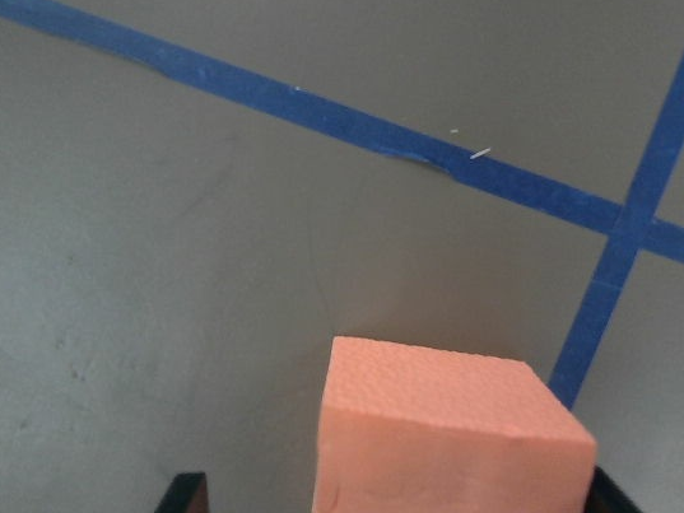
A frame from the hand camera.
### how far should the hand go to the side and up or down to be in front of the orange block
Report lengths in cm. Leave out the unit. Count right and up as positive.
[+1.2, +2.1]

